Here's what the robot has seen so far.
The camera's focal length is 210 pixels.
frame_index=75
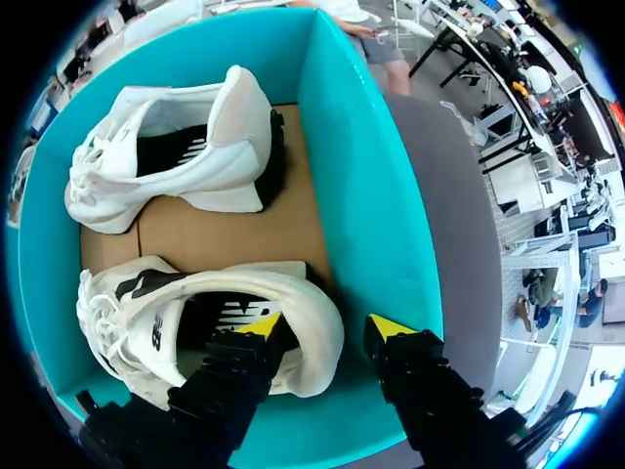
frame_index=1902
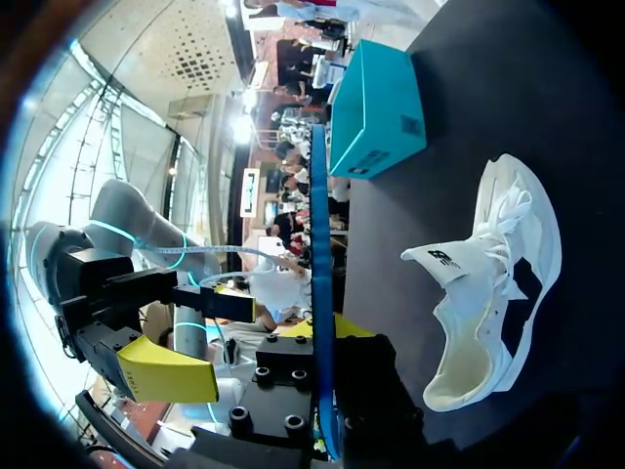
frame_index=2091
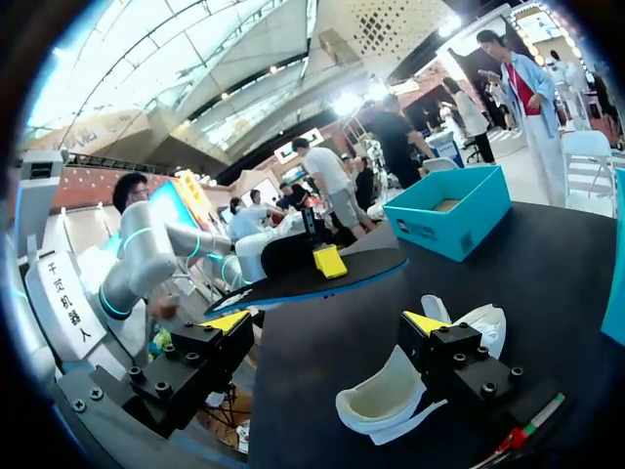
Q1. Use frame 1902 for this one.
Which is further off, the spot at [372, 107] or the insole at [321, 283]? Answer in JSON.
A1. {"result": "spot at [372, 107]"}

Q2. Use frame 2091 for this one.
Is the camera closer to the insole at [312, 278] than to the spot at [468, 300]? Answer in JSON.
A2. {"result": true}

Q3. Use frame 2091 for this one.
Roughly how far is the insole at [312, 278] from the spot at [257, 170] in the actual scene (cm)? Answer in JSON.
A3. {"result_cm": 732.7}

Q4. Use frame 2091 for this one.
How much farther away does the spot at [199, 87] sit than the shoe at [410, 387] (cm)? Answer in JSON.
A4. {"result_cm": 288.3}

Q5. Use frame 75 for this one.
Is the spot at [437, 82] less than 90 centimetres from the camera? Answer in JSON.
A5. {"result": false}

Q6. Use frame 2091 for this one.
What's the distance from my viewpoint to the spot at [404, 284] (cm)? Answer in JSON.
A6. {"result_cm": 51.4}

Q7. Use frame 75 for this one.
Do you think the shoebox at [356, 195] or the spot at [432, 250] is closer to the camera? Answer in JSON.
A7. {"result": "spot at [432, 250]"}

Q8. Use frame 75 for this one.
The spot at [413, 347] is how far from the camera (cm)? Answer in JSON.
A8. {"result_cm": 7.0}

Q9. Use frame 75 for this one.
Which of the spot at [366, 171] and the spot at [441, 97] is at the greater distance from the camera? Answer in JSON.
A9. {"result": "spot at [441, 97]"}

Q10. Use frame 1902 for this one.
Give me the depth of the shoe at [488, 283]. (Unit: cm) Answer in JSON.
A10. {"result_cm": 11.9}

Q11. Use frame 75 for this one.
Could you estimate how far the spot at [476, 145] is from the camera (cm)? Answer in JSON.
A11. {"result_cm": 109.9}

